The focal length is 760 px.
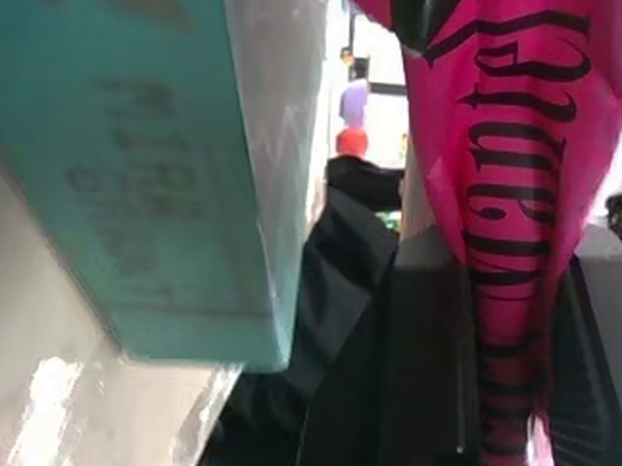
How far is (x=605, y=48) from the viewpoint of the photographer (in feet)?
0.188

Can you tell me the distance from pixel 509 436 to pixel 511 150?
0.037m

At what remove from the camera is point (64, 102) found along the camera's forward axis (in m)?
0.104

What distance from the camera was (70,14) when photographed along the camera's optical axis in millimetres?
92

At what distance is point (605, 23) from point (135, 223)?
0.087 m

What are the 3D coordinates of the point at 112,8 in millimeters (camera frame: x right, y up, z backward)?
(-23, 26, -91)

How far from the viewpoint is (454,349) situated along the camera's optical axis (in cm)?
6.7

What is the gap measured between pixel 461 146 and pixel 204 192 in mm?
59

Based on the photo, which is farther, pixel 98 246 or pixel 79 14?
pixel 98 246

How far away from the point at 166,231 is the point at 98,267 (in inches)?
0.67

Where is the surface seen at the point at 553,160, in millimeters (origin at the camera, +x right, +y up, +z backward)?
(21, 6, -64)

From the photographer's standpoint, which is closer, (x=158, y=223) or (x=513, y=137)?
(x=513, y=137)

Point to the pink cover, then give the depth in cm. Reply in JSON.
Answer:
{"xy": [551, 98], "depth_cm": 6.1}

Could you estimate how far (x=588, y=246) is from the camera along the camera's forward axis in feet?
0.252

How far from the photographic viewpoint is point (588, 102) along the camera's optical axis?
60mm

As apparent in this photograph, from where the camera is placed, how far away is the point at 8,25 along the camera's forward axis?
9.4cm

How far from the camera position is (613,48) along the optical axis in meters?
0.057
